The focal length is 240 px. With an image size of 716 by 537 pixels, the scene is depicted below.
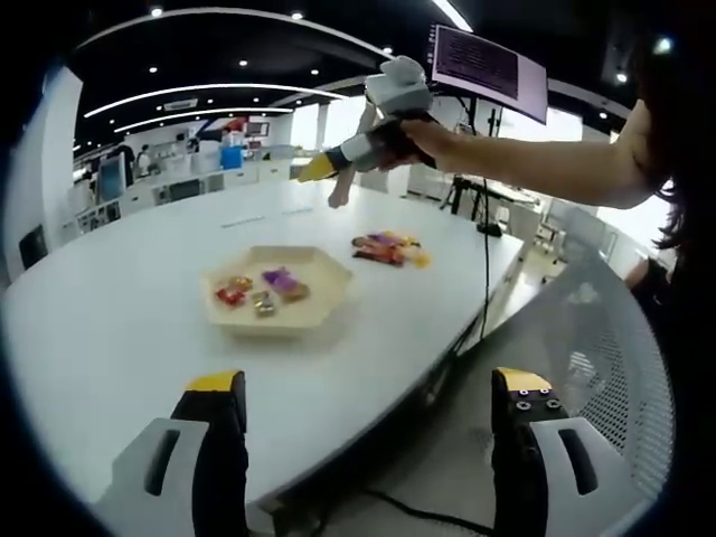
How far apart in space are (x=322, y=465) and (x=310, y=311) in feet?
0.613

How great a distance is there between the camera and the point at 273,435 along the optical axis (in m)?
0.147

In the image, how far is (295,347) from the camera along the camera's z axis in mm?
239

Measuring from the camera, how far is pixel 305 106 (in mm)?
5146

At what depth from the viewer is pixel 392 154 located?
0.246 meters

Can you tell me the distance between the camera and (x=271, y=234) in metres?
0.504

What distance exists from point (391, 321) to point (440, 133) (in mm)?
236

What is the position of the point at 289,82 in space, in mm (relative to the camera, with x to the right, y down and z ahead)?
(-1886, -4549, 4104)

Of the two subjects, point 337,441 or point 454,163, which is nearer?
point 337,441

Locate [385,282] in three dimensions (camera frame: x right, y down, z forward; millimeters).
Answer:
(29, 18, 374)

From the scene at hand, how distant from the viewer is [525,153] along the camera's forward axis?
0.208 metres

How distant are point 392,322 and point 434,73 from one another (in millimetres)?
930

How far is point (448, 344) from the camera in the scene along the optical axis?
265mm

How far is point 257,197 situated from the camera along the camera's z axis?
82.4 cm

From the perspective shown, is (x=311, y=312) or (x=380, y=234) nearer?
(x=311, y=312)

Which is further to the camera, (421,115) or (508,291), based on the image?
(508,291)

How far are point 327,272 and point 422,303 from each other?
0.494ft

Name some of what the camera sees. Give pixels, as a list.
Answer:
- white table (112, 302)
